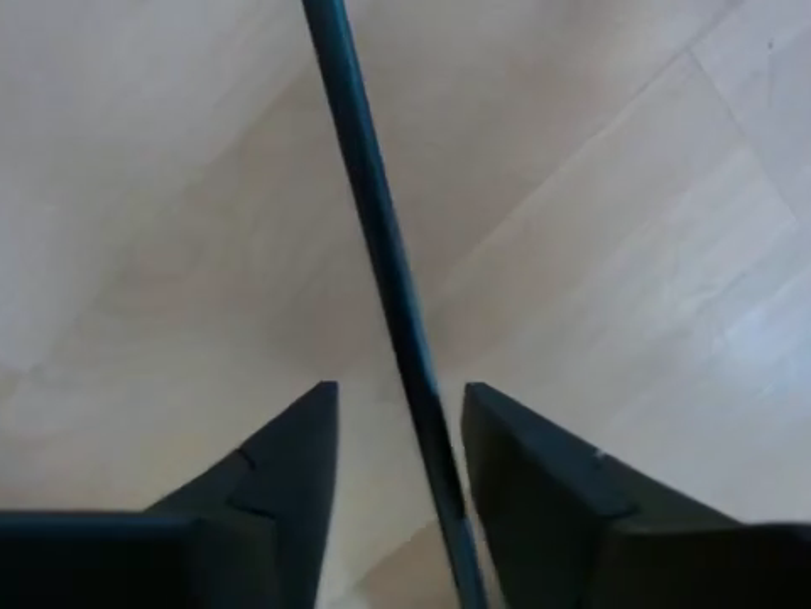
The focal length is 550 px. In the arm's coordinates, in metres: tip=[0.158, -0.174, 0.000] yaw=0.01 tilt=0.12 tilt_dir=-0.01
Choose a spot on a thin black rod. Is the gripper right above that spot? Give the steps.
Thin black rod: pixel (377, 254)
Going straight down, the gripper lands at: (390, 384)
Offset right in the picture: about -0.004 m
Offset up in the picture: about 0.029 m
Picture right, in the arm's axes = (cos(yaw), sin(yaw)) = (cos(0.01), sin(0.01)) = (1.000, 0.010)
Picture up, in the arm's axes = (-sin(yaw), cos(yaw)) = (-0.010, 1.000)
Move = offset right * picture right + offset up * picture up = -0.004 * (1.000, 0.010) + 0.029 * (-0.010, 1.000) = (-0.004, 0.029) m
Target = tip + move = (0.158, -0.174) + (-0.004, 0.029) = (0.154, -0.145) m
Length of the move = sqrt((-0.004)^2 + 0.029^2) = 0.029 m
Lined up (within 0.02 m)? 0.029 >= 0.02, so no
